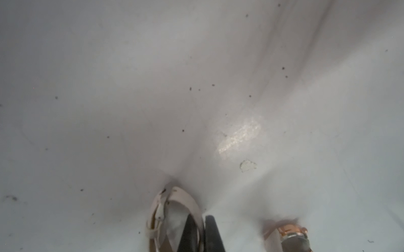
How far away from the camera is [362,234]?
137 millimetres

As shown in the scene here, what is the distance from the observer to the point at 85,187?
3.41 inches

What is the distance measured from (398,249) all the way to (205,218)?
0.20 meters

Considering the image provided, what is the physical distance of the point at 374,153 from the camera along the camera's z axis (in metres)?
0.11

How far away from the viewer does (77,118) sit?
0.254ft

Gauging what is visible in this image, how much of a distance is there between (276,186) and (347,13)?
3.76 inches

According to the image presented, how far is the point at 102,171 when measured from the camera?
3.37 inches

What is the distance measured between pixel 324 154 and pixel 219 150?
7.0cm

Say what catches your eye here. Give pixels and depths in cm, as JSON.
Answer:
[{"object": "pale strap", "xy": [186, 198], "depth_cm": 9.5}, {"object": "rose-gold case", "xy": [294, 230], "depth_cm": 11.2}]

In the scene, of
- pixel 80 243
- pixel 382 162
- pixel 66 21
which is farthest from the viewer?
pixel 382 162

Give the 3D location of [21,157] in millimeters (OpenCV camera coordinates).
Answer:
(-80, 13, 78)

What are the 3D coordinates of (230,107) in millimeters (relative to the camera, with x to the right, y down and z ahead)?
(15, -9, 87)

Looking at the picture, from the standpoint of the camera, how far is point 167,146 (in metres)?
0.09

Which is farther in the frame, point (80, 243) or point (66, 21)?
point (80, 243)

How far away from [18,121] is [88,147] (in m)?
0.03

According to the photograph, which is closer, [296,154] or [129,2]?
[129,2]

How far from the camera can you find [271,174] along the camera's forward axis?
104mm

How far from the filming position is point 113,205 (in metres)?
0.09
